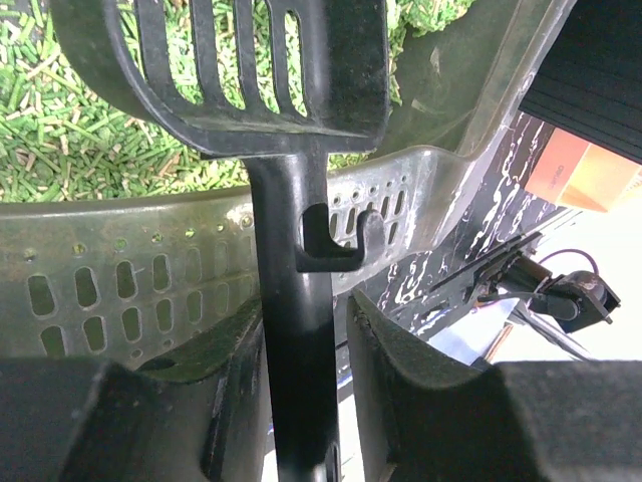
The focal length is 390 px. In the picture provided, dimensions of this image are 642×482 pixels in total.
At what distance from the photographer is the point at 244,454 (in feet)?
0.285

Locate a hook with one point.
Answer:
(336, 247)

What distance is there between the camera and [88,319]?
0.106 metres

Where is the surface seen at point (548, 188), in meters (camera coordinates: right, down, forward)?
(0.292, -0.069, 0.485)

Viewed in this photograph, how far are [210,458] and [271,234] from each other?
0.167 ft

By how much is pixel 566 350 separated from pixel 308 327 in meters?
0.965

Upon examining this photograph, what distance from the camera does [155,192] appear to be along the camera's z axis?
0.550 ft

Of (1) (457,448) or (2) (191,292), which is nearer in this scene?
(1) (457,448)

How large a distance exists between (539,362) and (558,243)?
948mm

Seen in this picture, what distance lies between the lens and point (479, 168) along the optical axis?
18.2cm

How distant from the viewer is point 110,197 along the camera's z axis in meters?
0.157

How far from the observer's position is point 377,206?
0.171m

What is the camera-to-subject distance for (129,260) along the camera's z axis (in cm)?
10.7

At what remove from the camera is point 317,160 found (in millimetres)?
101

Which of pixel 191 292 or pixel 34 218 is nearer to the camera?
pixel 34 218

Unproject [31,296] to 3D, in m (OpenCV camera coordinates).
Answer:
(-0.068, 0.013, 0.093)

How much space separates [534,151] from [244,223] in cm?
44.6

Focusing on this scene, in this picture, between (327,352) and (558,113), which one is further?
(558,113)
